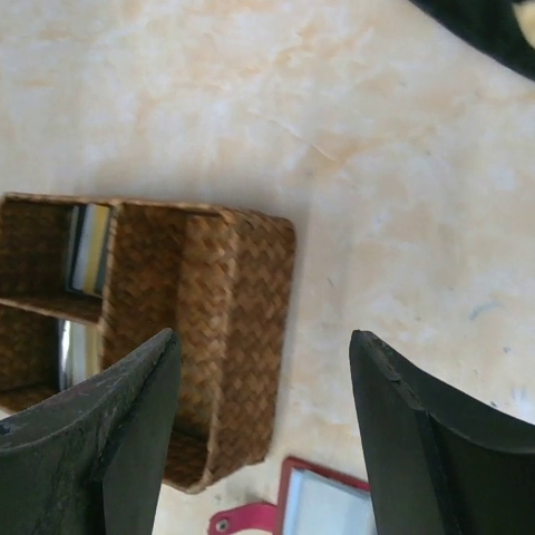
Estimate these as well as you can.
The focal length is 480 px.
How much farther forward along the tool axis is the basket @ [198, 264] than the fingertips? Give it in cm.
18.9
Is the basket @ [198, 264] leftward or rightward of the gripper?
left
